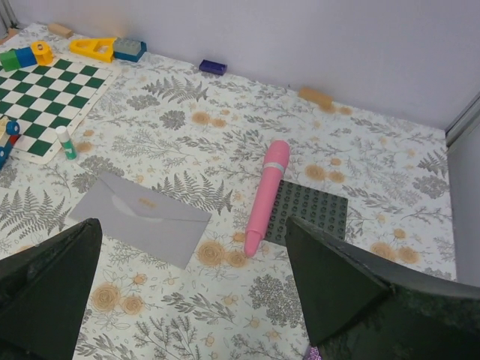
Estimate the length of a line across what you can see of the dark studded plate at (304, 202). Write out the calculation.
Actual span ≈ 12.2 cm
Edges: (272, 209), (344, 230)
Apparent span = sqrt((344 - 272)^2 + (230 - 209)^2) = 75 px
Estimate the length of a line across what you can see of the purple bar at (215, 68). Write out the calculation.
Actual span ≈ 6.5 cm
Edges: (200, 64), (225, 71)
Apparent span = sqrt((225 - 200)^2 + (71 - 64)^2) = 26 px
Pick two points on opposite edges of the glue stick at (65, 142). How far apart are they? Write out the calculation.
Actual span ≈ 6.7 cm
Edges: (59, 126), (72, 159)
Apparent span = sqrt((72 - 59)^2 + (159 - 126)^2) = 35 px
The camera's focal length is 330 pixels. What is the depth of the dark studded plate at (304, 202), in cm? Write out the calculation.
Depth = focal length * actual span / apparent span = 330 * 12.2 / 75 = 53.7 cm
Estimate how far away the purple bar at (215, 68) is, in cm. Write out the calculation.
Depth = focal length * actual span / apparent span = 330 * 6.5 / 26 = 82.5 cm
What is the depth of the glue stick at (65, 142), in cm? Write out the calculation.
Depth = focal length * actual span / apparent span = 330 * 6.7 / 35 = 63.2 cm
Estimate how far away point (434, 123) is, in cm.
70.6
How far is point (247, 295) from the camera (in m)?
0.48
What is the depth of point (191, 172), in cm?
61.7
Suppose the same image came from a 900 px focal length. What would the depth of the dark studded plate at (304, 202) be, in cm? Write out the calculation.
Depth = focal length * actual span / apparent span = 900 * 12.2 / 75 = 146.4 cm
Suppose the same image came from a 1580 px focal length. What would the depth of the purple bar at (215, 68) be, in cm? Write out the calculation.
Depth = focal length * actual span / apparent span = 1580 * 6.5 / 26 = 395.0 cm
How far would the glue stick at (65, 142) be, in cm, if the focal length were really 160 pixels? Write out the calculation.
Depth = focal length * actual span / apparent span = 160 * 6.7 / 35 = 30.6 cm
